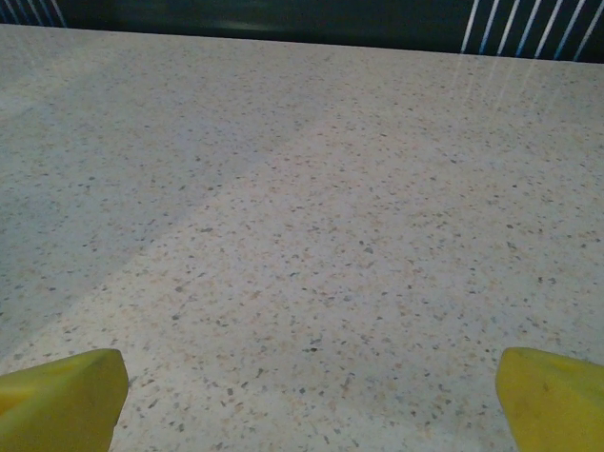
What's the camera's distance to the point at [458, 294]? 199 millimetres
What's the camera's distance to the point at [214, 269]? 215 millimetres
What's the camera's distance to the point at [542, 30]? 364 millimetres
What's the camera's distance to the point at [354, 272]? 210 millimetres
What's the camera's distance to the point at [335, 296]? 201 millimetres
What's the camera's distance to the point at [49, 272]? 218 millimetres
